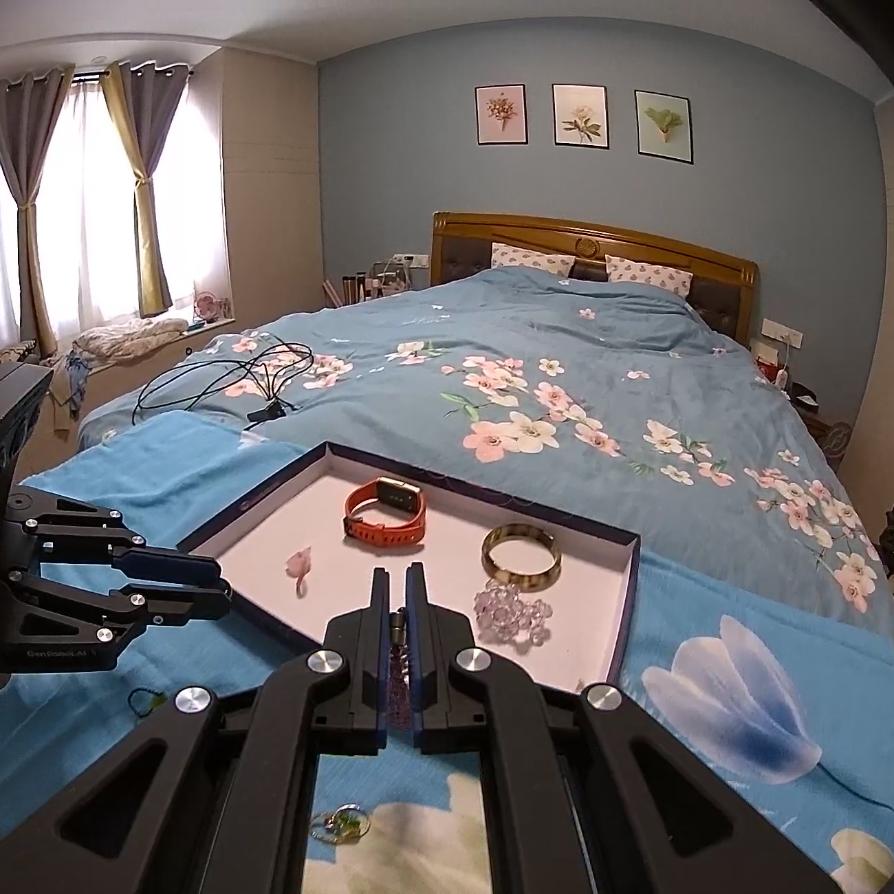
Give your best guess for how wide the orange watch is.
around 6.9 centimetres
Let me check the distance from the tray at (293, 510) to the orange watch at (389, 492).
around 8.7 centimetres
